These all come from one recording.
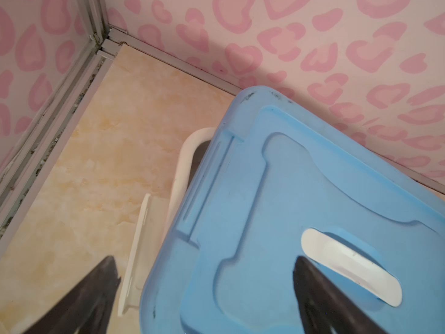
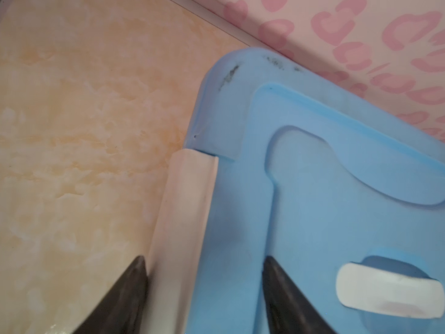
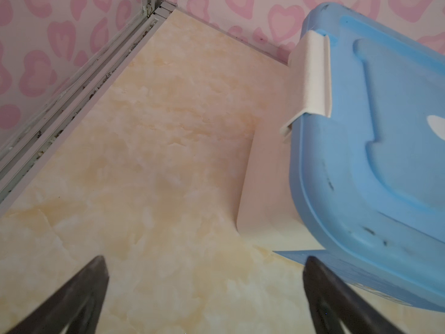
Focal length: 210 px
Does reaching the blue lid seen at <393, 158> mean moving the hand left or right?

right

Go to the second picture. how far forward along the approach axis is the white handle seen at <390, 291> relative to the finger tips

around 18 mm

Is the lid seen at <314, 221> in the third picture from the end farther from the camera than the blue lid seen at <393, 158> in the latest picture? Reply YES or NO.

YES

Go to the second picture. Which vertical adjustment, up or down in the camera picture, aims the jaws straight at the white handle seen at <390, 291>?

down

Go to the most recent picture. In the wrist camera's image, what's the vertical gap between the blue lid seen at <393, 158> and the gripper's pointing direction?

up: 21 mm

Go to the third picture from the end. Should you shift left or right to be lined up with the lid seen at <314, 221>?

right

